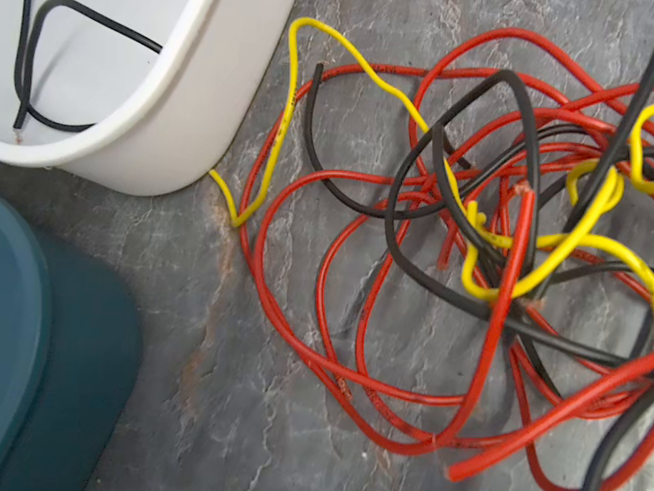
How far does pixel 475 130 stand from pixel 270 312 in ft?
0.367

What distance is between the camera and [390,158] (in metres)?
0.208

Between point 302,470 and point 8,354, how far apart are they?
14.3 cm

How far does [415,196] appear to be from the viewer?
0.193m

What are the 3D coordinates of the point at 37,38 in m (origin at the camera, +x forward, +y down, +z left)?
(0.280, -0.099, 0.144)

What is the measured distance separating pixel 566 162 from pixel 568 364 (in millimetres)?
71

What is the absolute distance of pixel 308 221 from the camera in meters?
0.213

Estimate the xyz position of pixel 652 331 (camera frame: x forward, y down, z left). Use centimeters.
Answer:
(15.9, 3.0, -12.0)

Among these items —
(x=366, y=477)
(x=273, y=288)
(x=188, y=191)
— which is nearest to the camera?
(x=366, y=477)

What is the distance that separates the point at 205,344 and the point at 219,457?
4.3 cm

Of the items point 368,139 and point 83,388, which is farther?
point 368,139

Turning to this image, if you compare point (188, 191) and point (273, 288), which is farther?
point (188, 191)

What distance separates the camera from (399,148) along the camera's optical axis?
0.208m

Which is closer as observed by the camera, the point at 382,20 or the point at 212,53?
the point at 212,53

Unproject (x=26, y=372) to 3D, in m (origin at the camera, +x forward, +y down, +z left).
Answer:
(0.156, 0.035, 0.085)

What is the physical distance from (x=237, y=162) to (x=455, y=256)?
4.25 inches

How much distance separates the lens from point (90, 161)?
0.594 ft

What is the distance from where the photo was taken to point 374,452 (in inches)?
7.15

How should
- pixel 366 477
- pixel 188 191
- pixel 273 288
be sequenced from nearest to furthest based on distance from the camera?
pixel 366 477, pixel 273 288, pixel 188 191

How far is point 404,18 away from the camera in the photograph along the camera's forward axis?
0.223 metres

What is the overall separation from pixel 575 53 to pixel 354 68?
0.097m

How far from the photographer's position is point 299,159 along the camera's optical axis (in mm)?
222

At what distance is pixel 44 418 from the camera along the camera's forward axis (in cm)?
16.8
